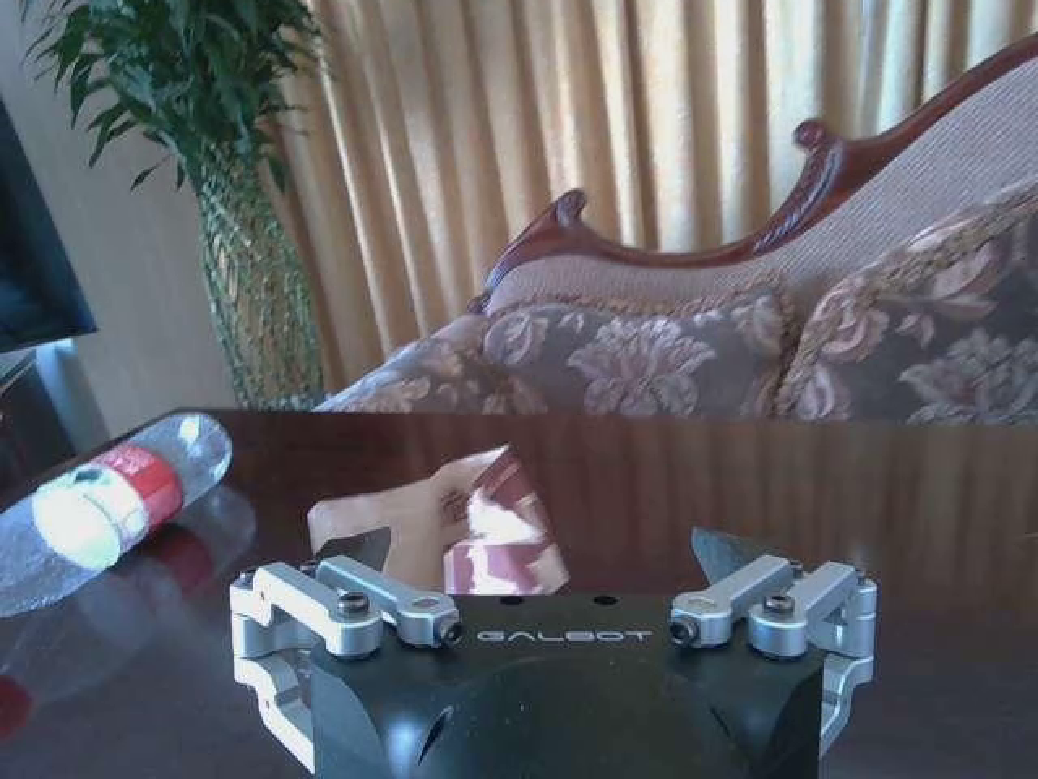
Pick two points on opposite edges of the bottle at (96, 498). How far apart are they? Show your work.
Real span: about 6.0 cm
Edges: (76, 468), (130, 549)
Span in pixels = sqrt((130 - 76)^2 + (549 - 468)^2) = 97 px
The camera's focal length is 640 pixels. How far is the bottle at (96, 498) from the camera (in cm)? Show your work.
Depth = focal length * real span / span in pixels = 640 * 6.0 / 97 = 39.6 cm
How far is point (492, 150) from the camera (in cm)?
221.8
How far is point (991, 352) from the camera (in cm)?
110.0
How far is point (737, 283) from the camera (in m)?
1.443
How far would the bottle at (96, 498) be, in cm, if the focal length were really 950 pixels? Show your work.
Depth = focal length * real span / span in pixels = 950 * 6.0 / 97 = 58.8 cm
